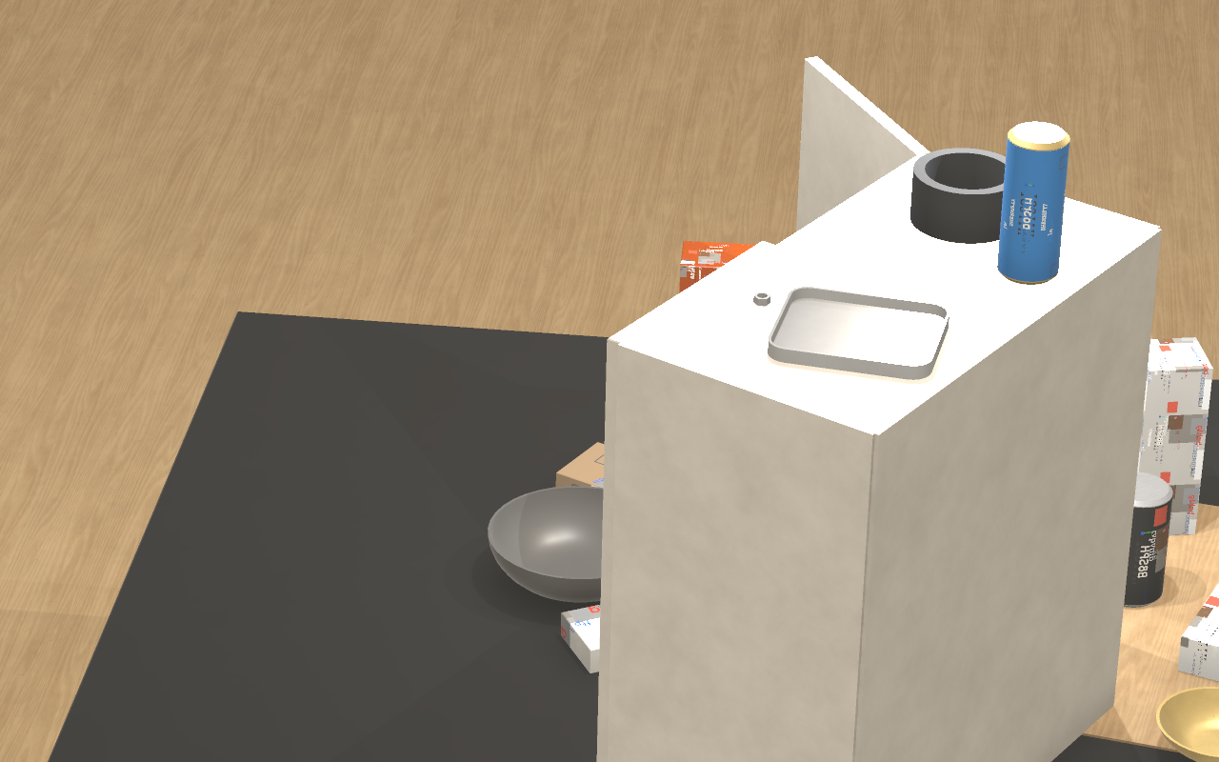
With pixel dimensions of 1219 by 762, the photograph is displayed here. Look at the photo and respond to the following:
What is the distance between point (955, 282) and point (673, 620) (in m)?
0.38

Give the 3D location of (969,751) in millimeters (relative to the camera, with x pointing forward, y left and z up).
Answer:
(3413, -320, -329)

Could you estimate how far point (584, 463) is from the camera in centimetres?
399.8

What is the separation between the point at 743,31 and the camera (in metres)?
6.78

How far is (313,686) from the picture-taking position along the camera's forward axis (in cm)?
366.4

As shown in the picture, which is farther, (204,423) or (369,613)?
(204,423)

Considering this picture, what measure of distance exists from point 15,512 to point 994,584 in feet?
7.32

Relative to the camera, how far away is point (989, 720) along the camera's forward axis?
3427mm

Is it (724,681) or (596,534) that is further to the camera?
(596,534)

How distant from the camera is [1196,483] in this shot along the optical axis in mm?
3915

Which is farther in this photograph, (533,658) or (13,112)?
(13,112)

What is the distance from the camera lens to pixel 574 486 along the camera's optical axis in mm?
3899

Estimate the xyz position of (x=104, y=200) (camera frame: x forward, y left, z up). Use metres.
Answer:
(6.129, 0.806, 0.288)

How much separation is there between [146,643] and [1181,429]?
1.06 meters

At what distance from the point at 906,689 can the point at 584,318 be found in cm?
258.4

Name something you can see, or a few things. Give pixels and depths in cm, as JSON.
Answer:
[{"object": "box", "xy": [1176, 424], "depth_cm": 387.8}, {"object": "bowl", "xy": [552, 542], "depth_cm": 388.7}]

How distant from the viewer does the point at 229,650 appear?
3717 mm

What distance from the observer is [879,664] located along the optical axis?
10.517ft
